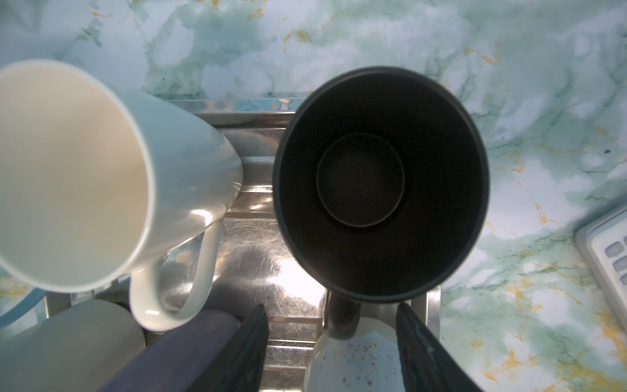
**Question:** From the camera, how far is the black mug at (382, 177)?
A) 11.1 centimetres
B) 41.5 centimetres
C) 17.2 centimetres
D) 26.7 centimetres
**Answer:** C)

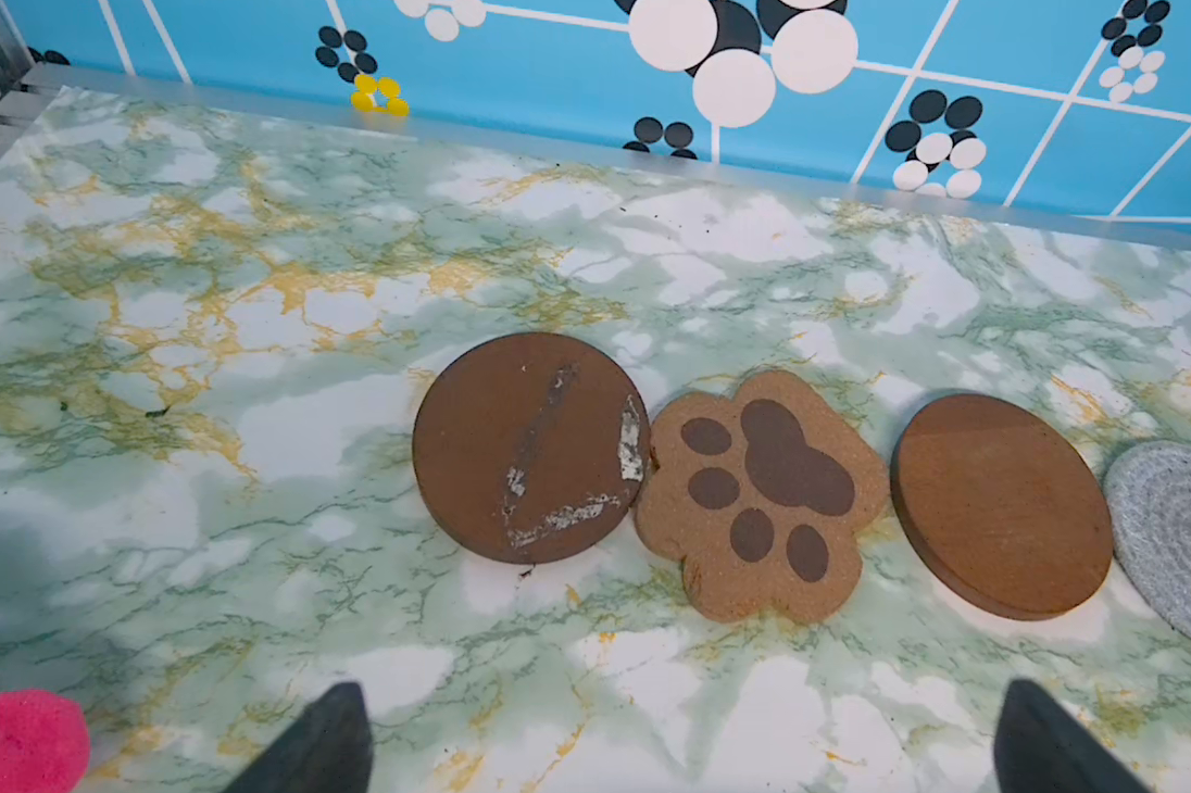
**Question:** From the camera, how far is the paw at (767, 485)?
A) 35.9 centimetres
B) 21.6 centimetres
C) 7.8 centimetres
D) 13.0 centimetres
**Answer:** A)

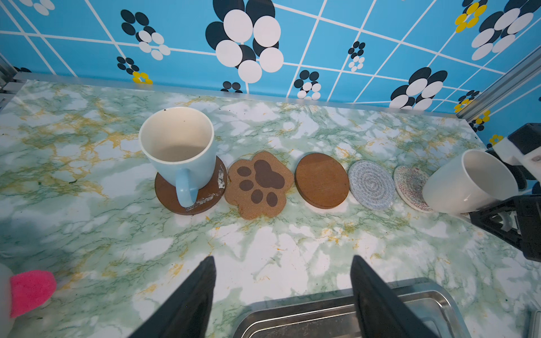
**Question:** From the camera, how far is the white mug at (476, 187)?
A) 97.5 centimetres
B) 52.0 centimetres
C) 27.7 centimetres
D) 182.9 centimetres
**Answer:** C)

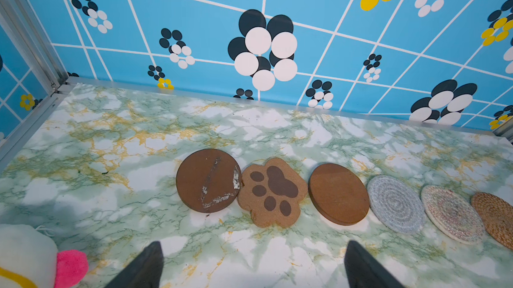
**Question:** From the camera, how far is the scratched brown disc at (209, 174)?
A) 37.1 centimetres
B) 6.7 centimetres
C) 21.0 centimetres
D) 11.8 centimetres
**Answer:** A)

